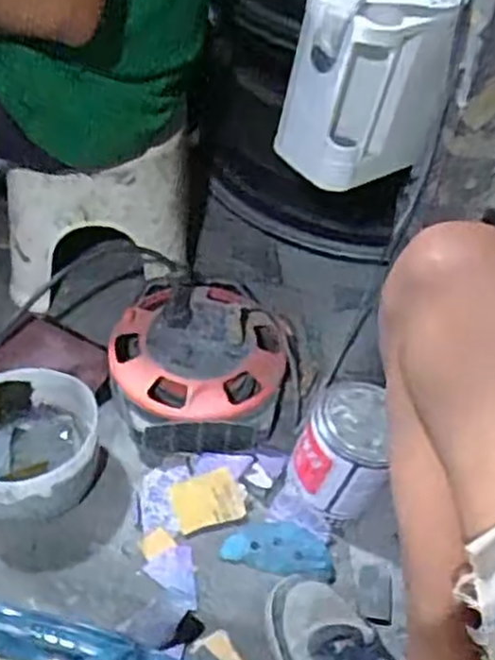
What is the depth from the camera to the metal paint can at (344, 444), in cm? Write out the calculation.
Edge pixels: (337, 382), (337, 525)
True size parallel to the image plane: about 15.3 cm
Apparent size = 525 - 382 = 143 px
Focal length: about 750 px
Distance = focal length * true size / apparent size = 750 * 15.3 / 143 = 80.2 cm
